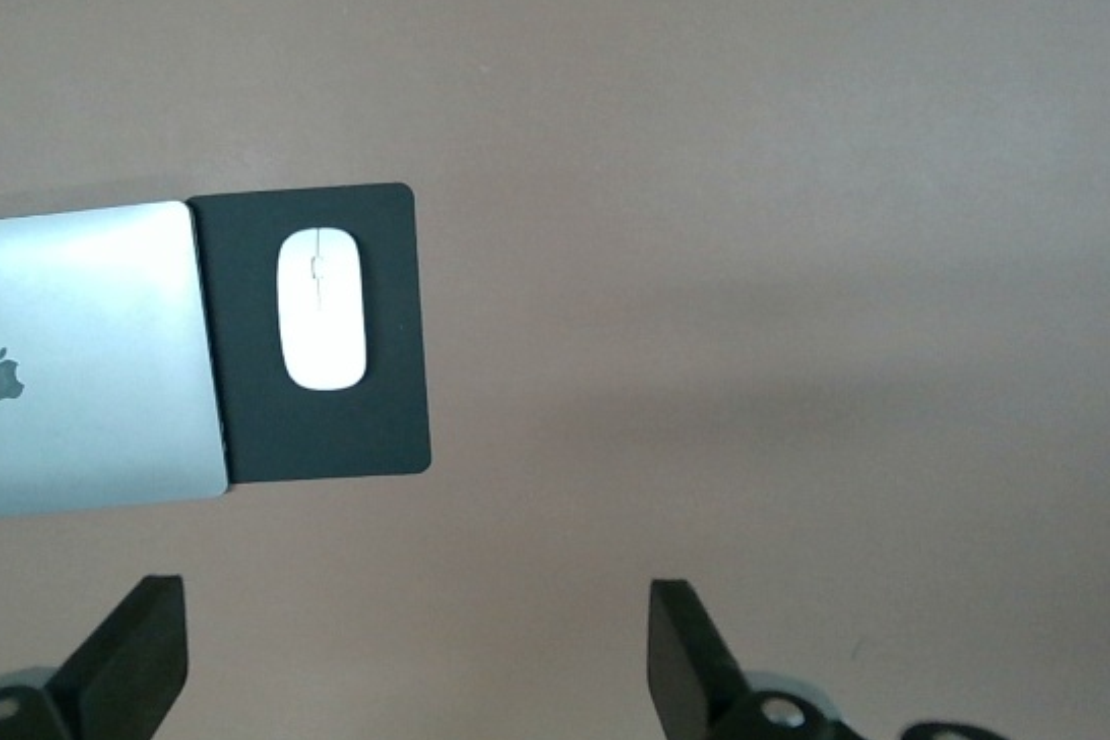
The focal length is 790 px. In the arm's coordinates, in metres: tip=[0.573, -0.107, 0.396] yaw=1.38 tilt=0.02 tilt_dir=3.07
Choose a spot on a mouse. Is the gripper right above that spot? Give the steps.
Mouse: at (318, 277)
Spot straight below the gripper: (453, 368)
Gap right in the image ≈ -0.093 m
Gap up in the image ≈ 0.068 m
Image right, in the arm's axes = (cos(yaw), sin(yaw)) = (cos(1.38), sin(1.38)) = (0.190, 0.982)
Image up, in the arm's axes = (-sin(yaw), cos(yaw)) = (-0.982, 0.190)
Move = gap right × image right + gap up × image up = -0.093 × (0.190, 0.982) + 0.068 × (-0.982, 0.190) = (-0.084, -0.078) m
New position = tip + move = (0.573, -0.107) + (-0.084, -0.078) = (0.489, -0.185) m
Distance to move = √((-0.084)² + (-0.078)²) = 0.115 m
Lined up (within 0.02 m)? 0.115 ≥ 0.02, so no
